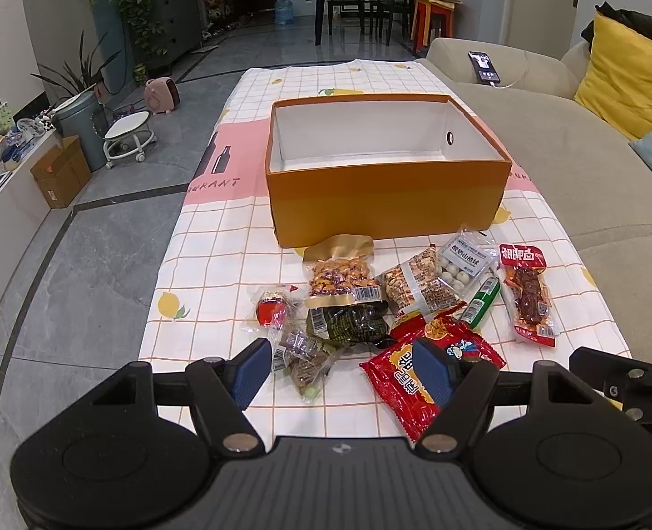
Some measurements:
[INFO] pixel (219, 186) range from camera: 20.9 in
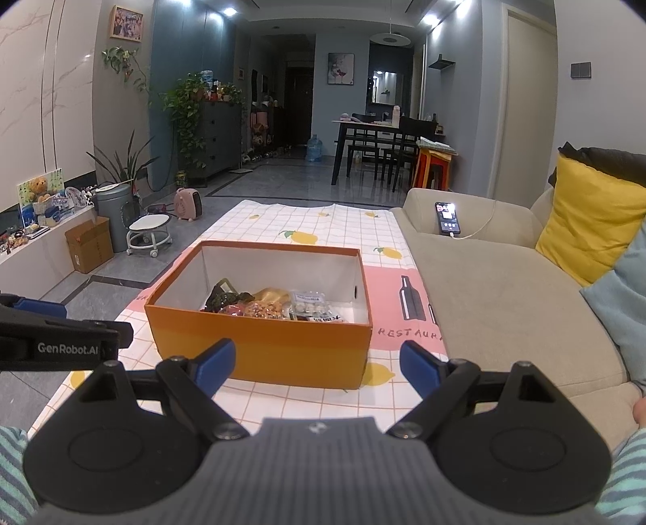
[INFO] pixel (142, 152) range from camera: 88.1 in
